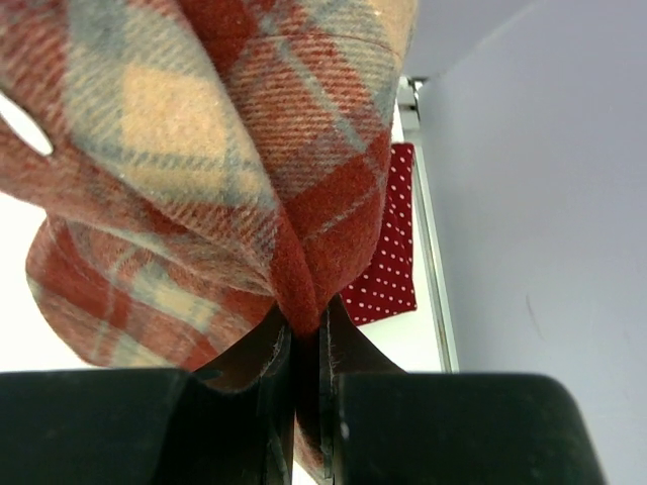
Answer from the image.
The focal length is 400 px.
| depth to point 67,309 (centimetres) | 18.4 |
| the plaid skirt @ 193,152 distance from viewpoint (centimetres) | 9.2 |
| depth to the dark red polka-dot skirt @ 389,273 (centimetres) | 38.0 |
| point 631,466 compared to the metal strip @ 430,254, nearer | point 631,466 |
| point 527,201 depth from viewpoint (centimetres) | 36.2 |
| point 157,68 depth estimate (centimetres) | 9.1 |
